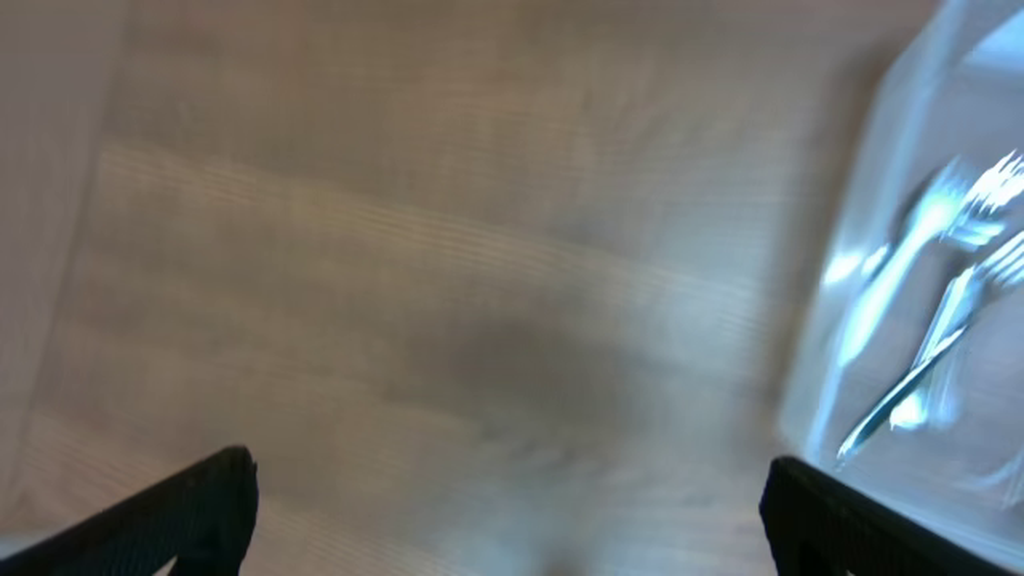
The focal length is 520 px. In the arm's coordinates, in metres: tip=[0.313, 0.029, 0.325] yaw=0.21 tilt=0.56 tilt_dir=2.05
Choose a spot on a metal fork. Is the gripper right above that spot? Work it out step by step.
Metal fork: at (997, 272)
Where the gripper would land: (579, 364)
Error right in the image ~ 0.297 m
Error up in the image ~ 0.071 m
Image right, in the arm's axes = (cos(yaw), sin(yaw)) = (cos(0.21), sin(0.21)) = (0.978, 0.208)
Image up, in the arm's axes = (-sin(yaw), cos(yaw)) = (-0.208, 0.978)
Move = error right * image right + error up * image up = 0.297 * (0.978, 0.208) + 0.071 * (-0.208, 0.978) = (0.276, 0.131) m
Target = tip + move = (0.313, 0.029) + (0.276, 0.131) = (0.589, 0.160) m
Length of the move = sqrt(0.276**2 + 0.131**2) = 0.306 m
Lined up (within 0.02 m)? 0.306 >= 0.02, so no
